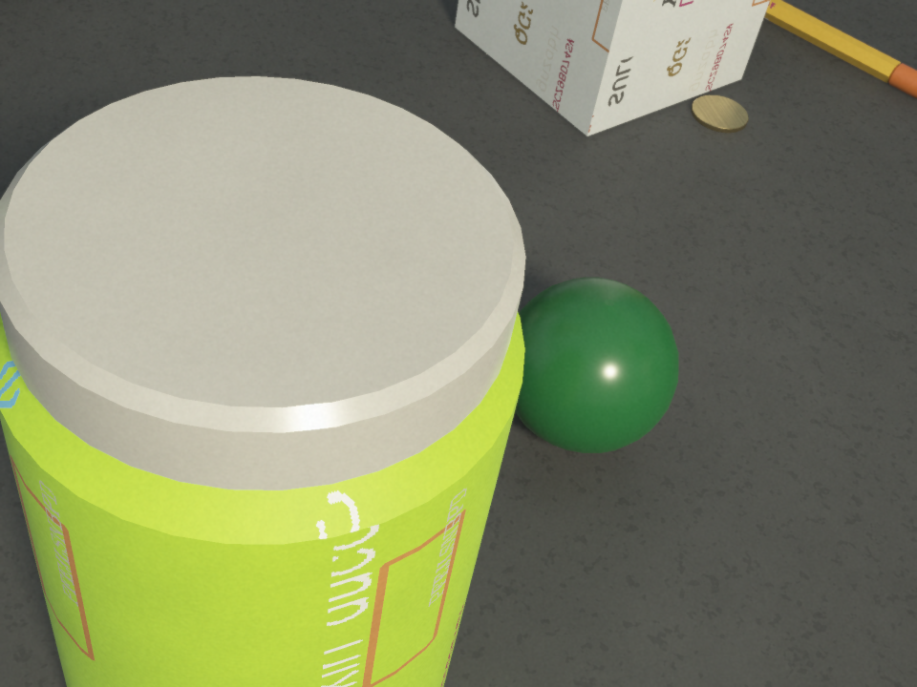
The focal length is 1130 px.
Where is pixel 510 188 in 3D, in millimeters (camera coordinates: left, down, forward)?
(-16, -49, 355)

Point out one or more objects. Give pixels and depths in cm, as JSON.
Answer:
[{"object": "jar", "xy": [257, 384], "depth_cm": 13.0}]

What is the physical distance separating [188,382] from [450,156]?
0.056 meters

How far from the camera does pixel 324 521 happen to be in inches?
5.51

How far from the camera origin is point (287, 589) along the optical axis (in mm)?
147

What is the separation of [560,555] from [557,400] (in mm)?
36

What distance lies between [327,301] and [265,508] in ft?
0.086

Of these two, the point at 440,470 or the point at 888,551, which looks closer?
the point at 440,470

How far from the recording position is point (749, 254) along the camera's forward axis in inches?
13.69

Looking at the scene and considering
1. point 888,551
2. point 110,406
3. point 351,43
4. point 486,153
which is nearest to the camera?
point 110,406

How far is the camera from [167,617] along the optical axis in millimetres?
153

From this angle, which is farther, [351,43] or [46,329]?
[351,43]

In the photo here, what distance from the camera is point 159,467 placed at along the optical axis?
134 millimetres

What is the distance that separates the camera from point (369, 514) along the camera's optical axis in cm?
14.2

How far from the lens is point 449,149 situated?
6.51 inches

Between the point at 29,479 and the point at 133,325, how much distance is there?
0.103ft

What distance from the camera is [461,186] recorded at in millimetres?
160

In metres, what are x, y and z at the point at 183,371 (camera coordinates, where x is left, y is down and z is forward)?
(0.031, 0.003, 0.130)
